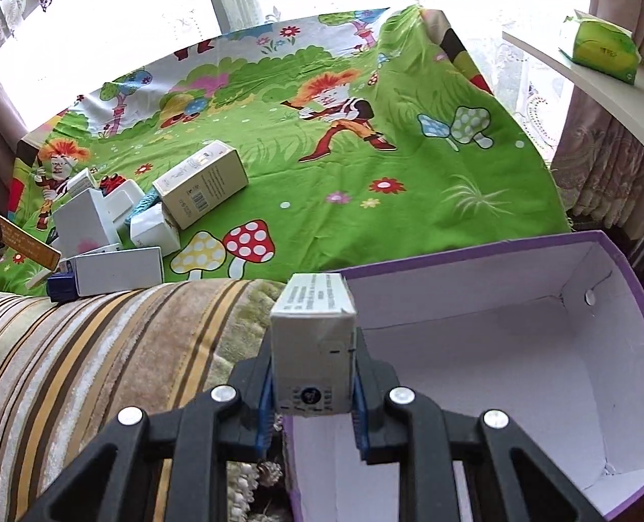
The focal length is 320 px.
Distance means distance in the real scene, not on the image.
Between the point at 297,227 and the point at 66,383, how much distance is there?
0.23 meters

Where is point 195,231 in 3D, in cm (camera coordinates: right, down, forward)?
(-13.7, -3.1, 32.2)

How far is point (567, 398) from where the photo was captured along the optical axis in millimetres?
230

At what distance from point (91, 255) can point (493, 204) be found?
37.3 centimetres

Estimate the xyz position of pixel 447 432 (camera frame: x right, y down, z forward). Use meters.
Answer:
(0.032, 0.043, 0.066)

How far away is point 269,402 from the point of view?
3.23 inches

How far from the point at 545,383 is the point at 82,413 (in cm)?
38.6

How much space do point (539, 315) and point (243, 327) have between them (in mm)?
316

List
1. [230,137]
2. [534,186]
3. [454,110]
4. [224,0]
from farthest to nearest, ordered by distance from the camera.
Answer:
[224,0] → [230,137] → [454,110] → [534,186]

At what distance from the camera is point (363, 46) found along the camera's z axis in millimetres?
495

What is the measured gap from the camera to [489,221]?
0.26 meters

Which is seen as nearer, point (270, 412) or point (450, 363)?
point (270, 412)

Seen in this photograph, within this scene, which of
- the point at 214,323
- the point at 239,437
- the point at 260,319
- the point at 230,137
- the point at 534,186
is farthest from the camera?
the point at 230,137

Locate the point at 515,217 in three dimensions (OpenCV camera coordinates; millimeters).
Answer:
(183, -40, 256)

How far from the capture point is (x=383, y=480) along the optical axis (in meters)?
0.23

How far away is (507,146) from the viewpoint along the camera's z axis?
286 millimetres

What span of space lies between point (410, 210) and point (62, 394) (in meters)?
0.31

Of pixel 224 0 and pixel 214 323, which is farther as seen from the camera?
pixel 224 0

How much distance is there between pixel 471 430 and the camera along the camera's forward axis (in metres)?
0.07

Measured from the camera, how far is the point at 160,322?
0.572 feet

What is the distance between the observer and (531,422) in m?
0.23

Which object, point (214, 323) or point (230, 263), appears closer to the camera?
point (214, 323)

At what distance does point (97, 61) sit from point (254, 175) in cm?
70.5
